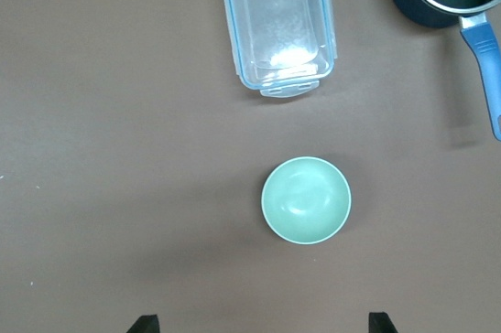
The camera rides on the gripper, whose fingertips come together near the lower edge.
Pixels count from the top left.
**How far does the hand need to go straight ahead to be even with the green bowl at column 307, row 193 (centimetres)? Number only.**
42

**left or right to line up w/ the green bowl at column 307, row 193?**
right

